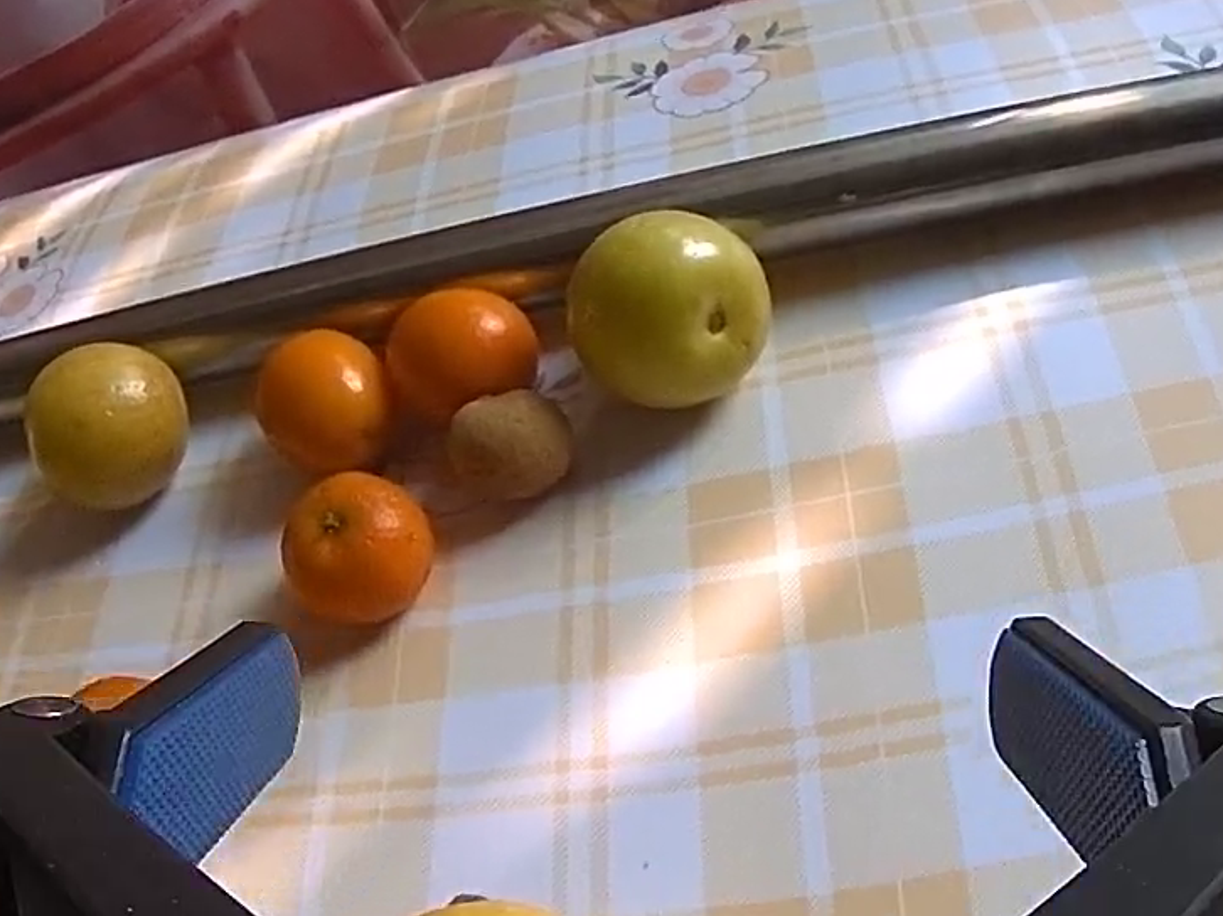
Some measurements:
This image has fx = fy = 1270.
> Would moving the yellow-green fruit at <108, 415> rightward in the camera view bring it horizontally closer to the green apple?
yes
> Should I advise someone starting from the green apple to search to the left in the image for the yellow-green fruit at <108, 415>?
yes
